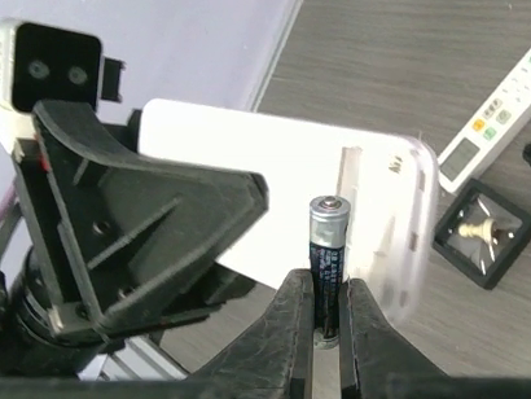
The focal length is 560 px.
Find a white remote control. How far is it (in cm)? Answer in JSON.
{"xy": [509, 108], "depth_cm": 47.1}
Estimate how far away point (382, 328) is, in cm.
10.6
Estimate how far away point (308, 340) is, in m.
0.10
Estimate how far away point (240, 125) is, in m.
0.18
